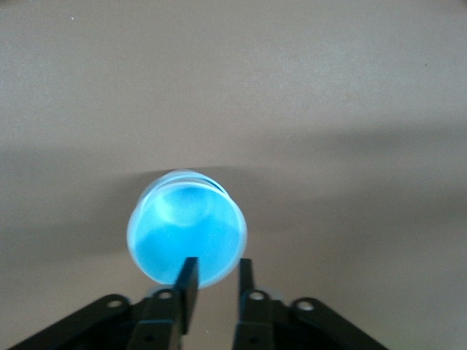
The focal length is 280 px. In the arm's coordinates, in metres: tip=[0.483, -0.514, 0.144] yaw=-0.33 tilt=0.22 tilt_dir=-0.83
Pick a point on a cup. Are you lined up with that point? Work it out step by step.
Cup: pixel (182, 230)
Where the gripper would land: (202, 221)
Offset right in the picture ≈ -0.020 m
Offset up in the picture ≈ -0.008 m
Picture right, in the arm's axes = (cos(yaw), sin(yaw)) = (cos(-0.33), sin(-0.33)) = (0.946, -0.324)
Picture up, in the arm's axes = (-sin(yaw), cos(yaw)) = (0.324, 0.946)
Move = offset right * picture right + offset up * picture up = -0.020 * (0.946, -0.324) + (-0.008) * (0.324, 0.946) = (-0.022, -0.001) m
Goal = tip + move = (0.483, -0.514) + (-0.022, -0.001) = (0.461, -0.515) m
Length of the move = sqrt((-0.022)^2 + (-0.001)^2) = 0.022 m
Lined up (within 0.02 m)? 0.022 >= 0.02, so no
